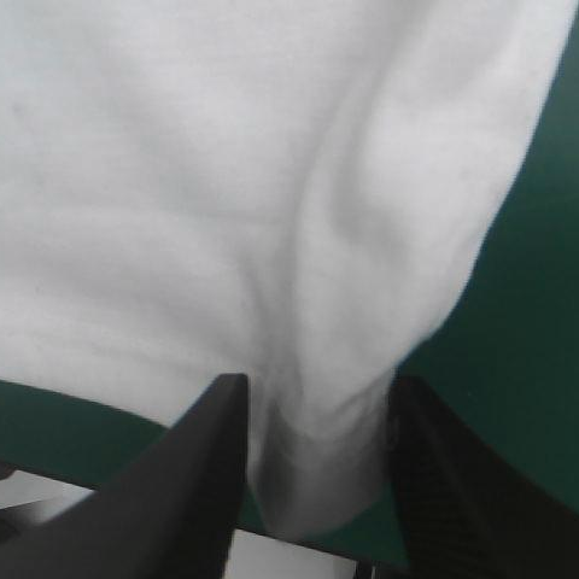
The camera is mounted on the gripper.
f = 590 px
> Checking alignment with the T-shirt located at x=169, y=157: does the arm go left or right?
left
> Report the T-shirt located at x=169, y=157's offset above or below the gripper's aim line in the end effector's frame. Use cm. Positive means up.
+5.0
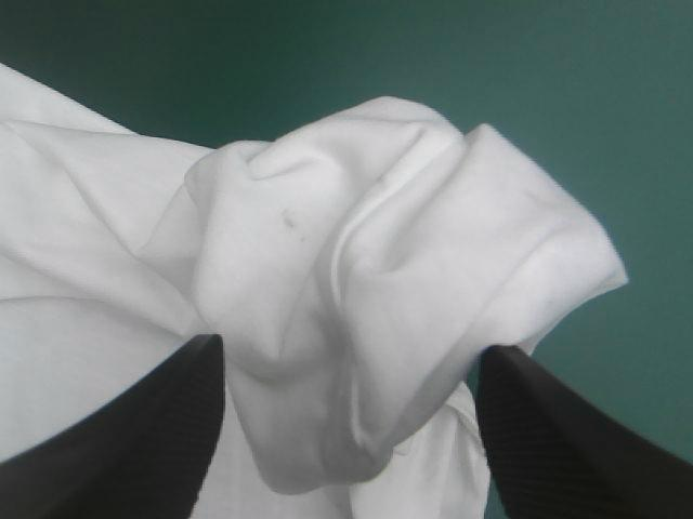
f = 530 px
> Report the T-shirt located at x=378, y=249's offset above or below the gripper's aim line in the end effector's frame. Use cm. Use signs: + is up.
+2.7
